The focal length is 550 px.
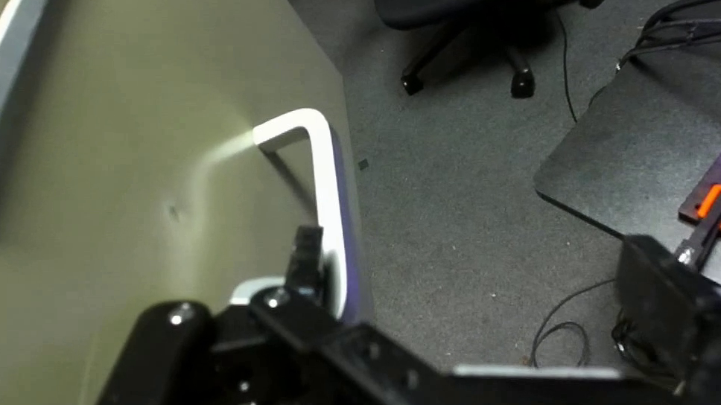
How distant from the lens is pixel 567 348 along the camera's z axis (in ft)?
4.132

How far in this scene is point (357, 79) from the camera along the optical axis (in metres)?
2.055

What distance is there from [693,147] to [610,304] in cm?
79.3

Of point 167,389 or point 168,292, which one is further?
point 168,292

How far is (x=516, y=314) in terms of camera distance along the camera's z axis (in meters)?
1.344

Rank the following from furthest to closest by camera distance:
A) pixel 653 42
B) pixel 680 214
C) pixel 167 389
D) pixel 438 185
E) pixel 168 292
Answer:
pixel 438 185
pixel 653 42
pixel 680 214
pixel 168 292
pixel 167 389

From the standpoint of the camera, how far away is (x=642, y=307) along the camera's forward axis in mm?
145

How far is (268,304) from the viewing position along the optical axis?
0.112 meters

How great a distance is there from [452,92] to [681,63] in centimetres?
119.5

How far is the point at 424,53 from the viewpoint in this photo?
1805mm

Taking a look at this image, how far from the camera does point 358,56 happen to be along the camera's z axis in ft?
6.956

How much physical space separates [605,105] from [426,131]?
113.6 cm

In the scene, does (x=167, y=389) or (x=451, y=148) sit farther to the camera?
(x=451, y=148)

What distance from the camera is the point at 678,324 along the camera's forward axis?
12.9cm

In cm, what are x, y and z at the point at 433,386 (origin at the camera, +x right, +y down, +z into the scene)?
(1.1, 2.8, 8.3)

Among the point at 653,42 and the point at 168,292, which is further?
the point at 653,42

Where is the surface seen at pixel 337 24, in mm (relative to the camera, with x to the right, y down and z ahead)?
(-97, -750, 2292)

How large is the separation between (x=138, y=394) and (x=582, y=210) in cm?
56.5

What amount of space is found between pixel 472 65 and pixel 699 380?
182.3cm

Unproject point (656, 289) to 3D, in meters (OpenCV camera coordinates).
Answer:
(0.074, 0.022, 0.138)

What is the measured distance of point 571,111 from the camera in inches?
60.93

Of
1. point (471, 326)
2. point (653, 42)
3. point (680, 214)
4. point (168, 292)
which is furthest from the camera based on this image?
point (471, 326)

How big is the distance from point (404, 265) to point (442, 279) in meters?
0.123
